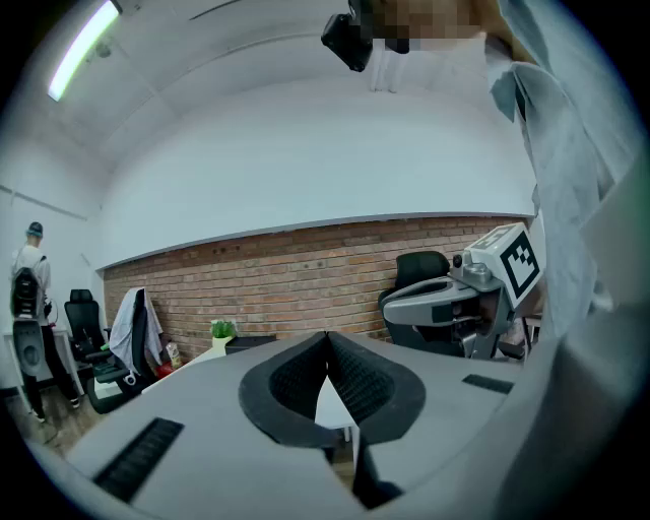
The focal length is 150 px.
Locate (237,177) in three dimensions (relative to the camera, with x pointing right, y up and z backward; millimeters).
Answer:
(-575, 537, -875)

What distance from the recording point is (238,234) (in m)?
0.854

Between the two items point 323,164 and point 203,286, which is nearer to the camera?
point 323,164

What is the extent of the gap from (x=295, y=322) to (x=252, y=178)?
3.136ft

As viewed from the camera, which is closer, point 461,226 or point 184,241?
point 184,241

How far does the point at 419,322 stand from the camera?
0.497 feet

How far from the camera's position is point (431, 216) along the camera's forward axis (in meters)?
0.889

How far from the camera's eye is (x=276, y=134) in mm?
900

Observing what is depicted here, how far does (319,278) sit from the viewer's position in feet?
3.065

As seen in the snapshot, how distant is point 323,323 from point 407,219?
0.897m

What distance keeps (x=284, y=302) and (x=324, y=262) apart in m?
0.350

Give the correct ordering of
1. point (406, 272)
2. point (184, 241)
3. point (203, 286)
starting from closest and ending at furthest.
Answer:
point (406, 272) → point (184, 241) → point (203, 286)

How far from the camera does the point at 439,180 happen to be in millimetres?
842

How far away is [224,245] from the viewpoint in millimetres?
973

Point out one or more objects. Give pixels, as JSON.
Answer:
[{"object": "box", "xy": [250, 344]}]

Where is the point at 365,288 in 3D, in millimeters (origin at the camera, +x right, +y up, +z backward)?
(258, -195, -920)

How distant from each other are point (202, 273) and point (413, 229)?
154.6cm

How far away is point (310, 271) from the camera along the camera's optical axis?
94.1cm
